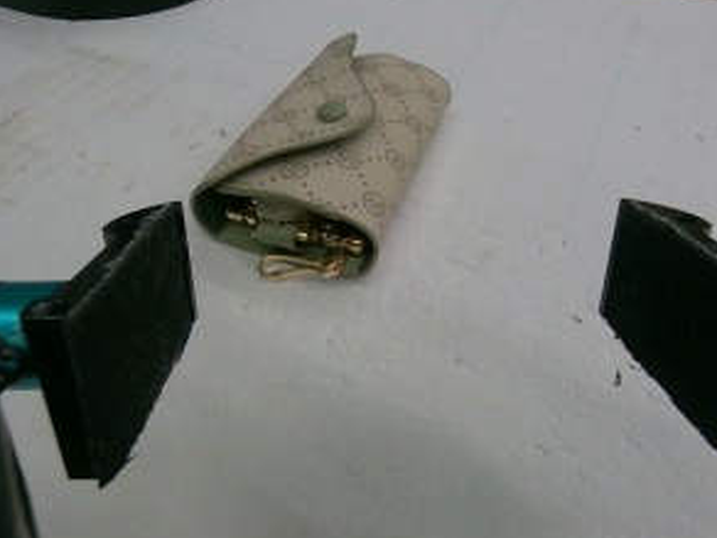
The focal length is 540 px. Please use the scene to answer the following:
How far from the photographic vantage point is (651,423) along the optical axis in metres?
0.14

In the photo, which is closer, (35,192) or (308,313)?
(308,313)

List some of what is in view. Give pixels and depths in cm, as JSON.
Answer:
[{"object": "key pouch", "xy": [327, 151], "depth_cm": 17.3}]

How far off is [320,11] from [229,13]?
0.171 ft

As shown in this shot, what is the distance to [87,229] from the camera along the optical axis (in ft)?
0.61

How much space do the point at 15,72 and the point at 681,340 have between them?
0.30 meters

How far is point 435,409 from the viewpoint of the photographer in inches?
5.63

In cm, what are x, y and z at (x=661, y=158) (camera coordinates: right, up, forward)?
(12.5, 4.6, 22.0)

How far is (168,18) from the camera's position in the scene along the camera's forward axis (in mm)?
297

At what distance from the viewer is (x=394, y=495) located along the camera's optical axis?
0.13 m

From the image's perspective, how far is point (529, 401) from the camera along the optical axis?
5.70 inches

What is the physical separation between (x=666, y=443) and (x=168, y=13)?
315 mm

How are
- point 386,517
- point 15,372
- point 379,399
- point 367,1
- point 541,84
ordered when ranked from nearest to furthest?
1. point 15,372
2. point 386,517
3. point 379,399
4. point 541,84
5. point 367,1

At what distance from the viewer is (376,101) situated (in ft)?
0.64

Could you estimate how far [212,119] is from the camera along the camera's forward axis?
23.1 centimetres

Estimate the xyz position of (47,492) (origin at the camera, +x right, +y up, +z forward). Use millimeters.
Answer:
(-74, -53, 126)
